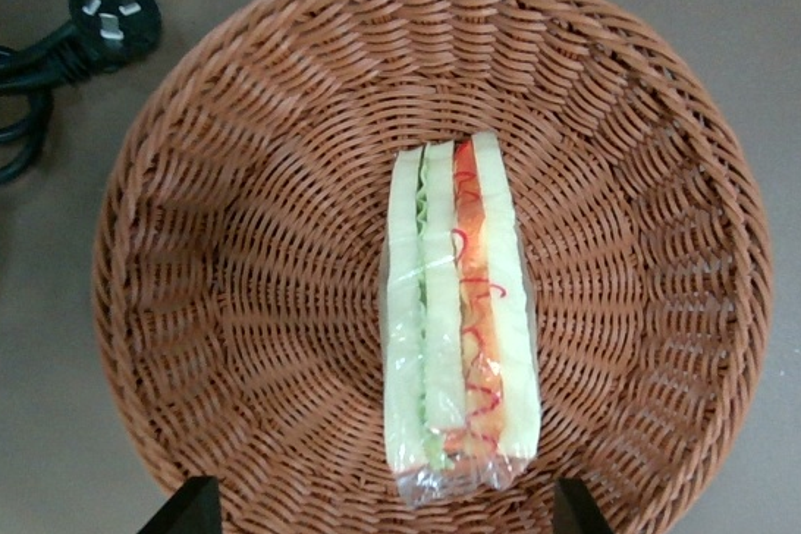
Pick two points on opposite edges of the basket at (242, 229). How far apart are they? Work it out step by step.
Real span ≈ 28.7 cm
Edges: (96, 286), (769, 286)
Span in the image = 769 - 96 = 673 px
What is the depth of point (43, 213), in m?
0.295
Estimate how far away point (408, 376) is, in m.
0.191
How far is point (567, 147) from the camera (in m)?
0.271
